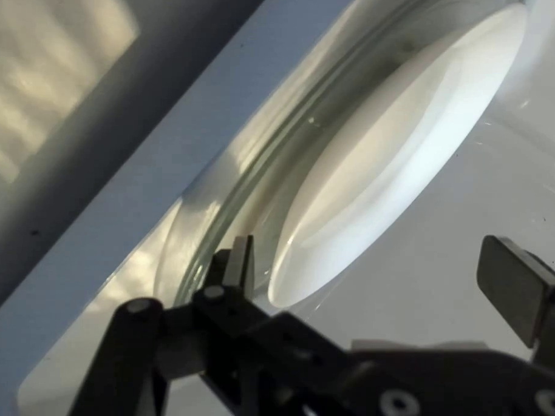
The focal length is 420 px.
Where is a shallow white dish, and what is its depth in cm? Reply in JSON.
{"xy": [394, 144], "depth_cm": 24.4}
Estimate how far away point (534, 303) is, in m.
0.124
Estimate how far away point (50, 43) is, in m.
0.118
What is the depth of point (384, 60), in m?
0.162
